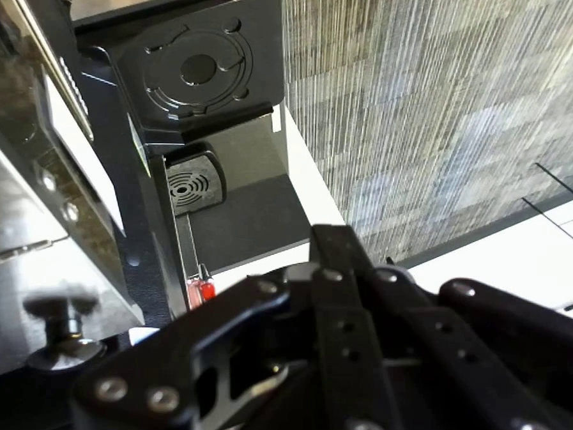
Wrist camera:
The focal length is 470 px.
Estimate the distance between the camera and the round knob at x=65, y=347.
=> around 0.22 m
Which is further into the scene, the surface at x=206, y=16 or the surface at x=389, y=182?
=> the surface at x=389, y=182
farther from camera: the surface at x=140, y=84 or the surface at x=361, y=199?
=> the surface at x=361, y=199
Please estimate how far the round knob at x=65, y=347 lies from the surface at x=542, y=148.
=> around 3.49 m
